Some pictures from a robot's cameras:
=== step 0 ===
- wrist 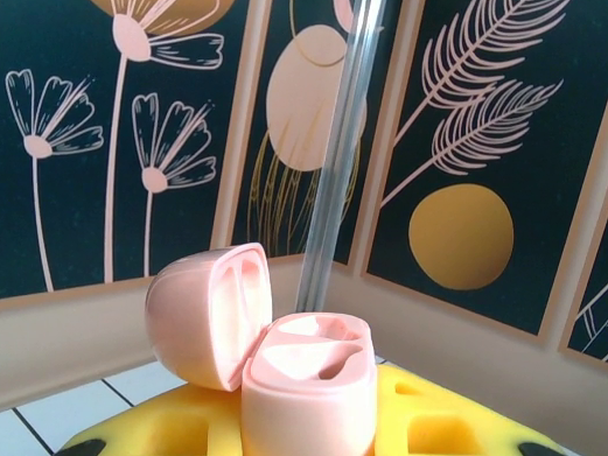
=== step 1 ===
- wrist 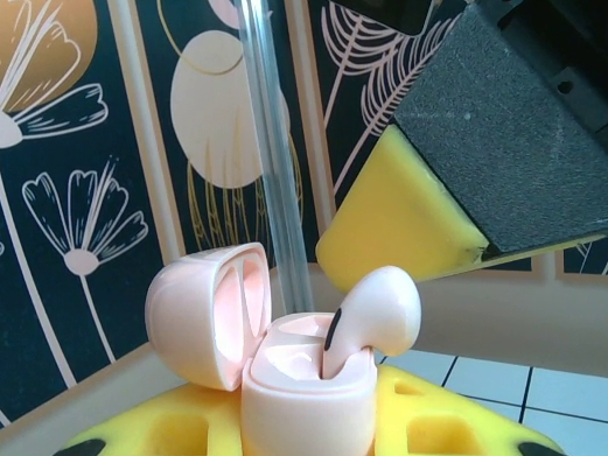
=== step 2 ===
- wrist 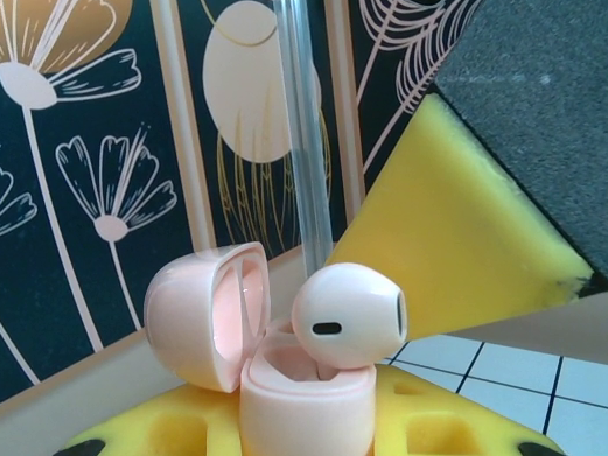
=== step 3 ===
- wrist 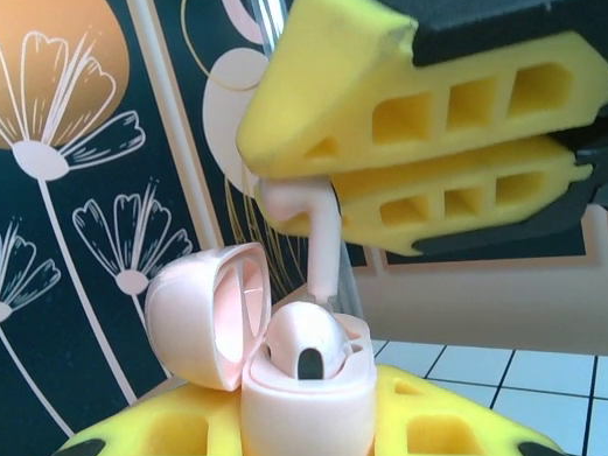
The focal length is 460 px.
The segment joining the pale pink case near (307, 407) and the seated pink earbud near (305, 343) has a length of 9 millimetres.
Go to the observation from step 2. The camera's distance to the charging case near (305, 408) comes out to 60 millimetres.
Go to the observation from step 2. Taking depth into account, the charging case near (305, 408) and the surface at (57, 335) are 515 millimetres apart.
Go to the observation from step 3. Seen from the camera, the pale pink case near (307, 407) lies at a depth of 60 millimetres.
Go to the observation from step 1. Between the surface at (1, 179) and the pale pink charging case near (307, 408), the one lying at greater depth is the surface at (1, 179).
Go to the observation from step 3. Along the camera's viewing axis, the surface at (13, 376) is 451 millimetres out.
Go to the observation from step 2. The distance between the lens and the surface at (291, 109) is 802 millimetres.
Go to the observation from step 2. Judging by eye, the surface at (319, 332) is 68 millimetres from the camera.
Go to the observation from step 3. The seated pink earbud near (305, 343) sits 66 millimetres from the camera.
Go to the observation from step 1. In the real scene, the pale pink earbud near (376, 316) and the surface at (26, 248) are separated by 511 millimetres, point to point.
